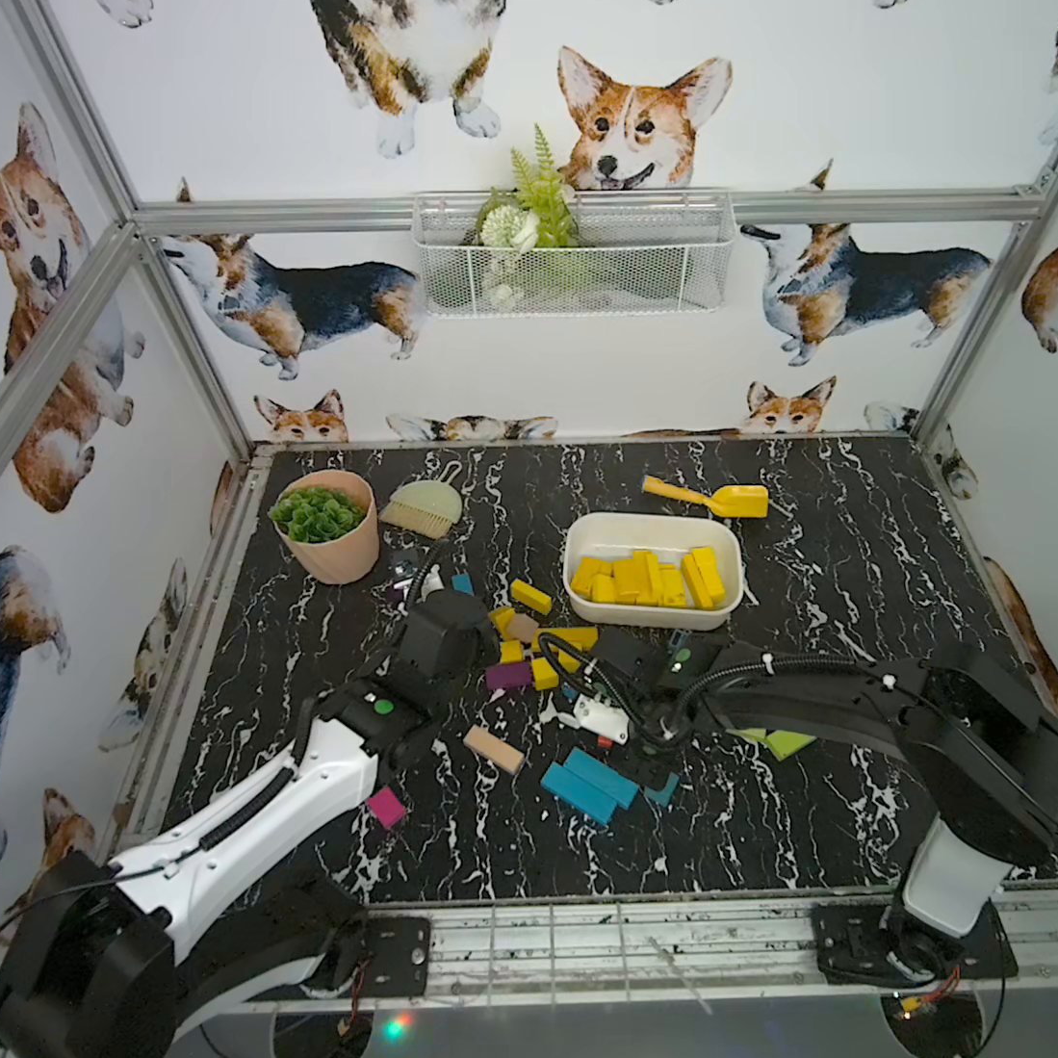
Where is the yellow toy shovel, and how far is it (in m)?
(731, 501), 1.152 m
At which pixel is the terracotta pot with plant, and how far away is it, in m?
(329, 520), 0.975 m
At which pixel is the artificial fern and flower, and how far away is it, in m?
(536, 213), 0.835 m
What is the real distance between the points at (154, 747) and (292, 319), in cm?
62.6
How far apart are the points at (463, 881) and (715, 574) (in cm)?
51.9
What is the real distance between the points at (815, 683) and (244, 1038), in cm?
65.9
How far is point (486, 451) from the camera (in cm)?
123.8
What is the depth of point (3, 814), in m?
0.703
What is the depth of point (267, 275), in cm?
102.9
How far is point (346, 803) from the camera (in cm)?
54.9
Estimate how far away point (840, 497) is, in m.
1.169
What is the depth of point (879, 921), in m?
0.766
